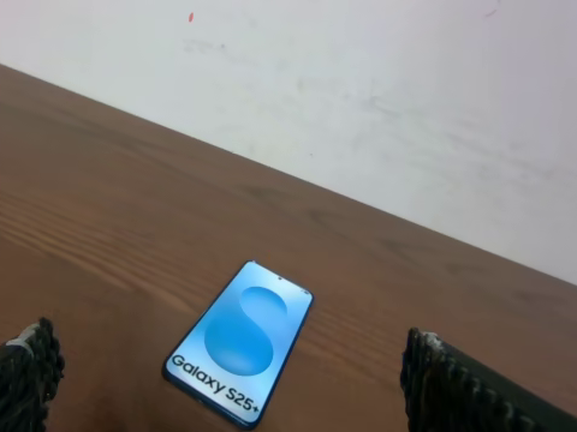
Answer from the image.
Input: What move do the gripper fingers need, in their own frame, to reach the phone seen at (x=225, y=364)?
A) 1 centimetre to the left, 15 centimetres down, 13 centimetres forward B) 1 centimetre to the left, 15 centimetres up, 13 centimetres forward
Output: A)
